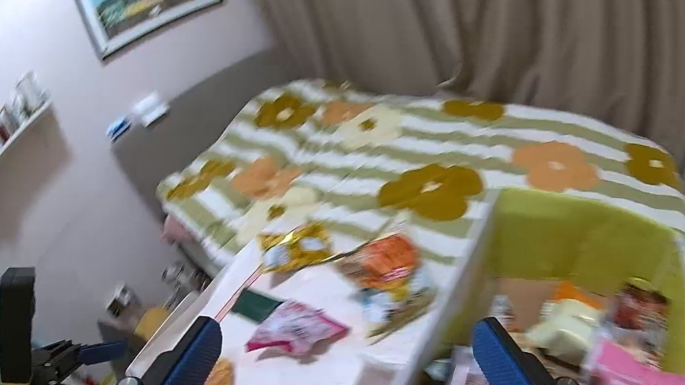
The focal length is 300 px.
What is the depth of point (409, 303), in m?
0.34
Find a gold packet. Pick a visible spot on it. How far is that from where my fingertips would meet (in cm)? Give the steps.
Where the fingertips would meet: at (347, 319), depth ~ 12.9 cm
Gold packet: at (304, 246), depth ~ 46.2 cm
Forward = object depth - fingertip depth = 46.2 - 12.9 = 33.3 cm
Right of the fingertips ~ -6.3 cm
Down from the fingertips ~ -2.1 cm
Total distance = sqrt(forward**2 + right**2 + down**2) = sqrt(33.3**2 + (-6.3)**2 + (-2.1)**2) = 34.0 cm
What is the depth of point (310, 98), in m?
1.42
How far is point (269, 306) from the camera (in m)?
0.43
